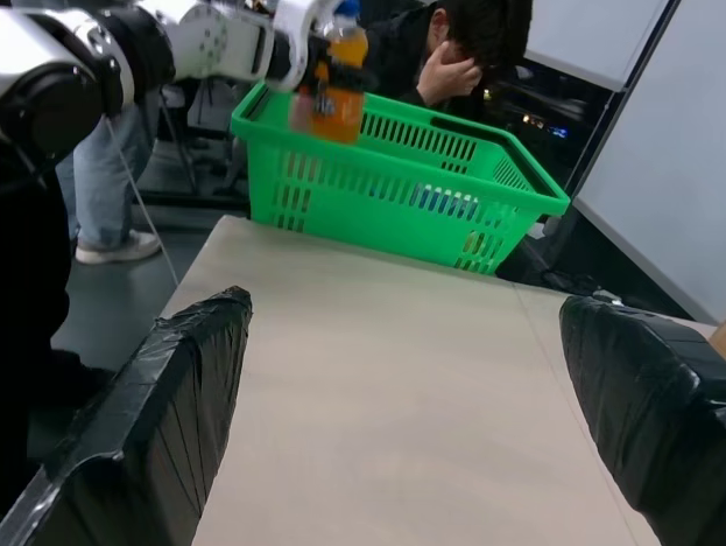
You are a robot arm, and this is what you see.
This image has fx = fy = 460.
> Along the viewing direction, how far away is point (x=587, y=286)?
1043 mm.
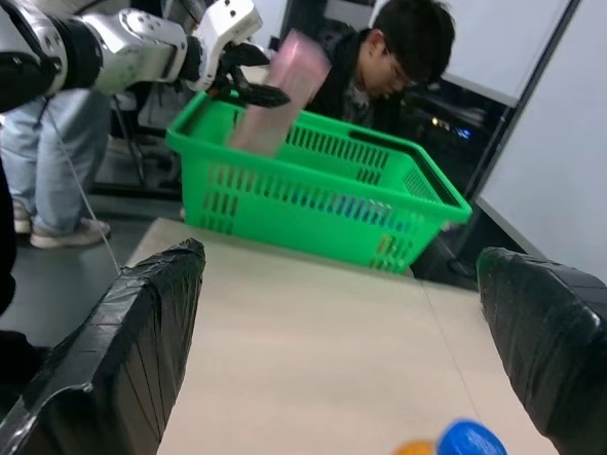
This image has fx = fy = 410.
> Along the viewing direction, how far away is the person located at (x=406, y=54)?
965 mm.
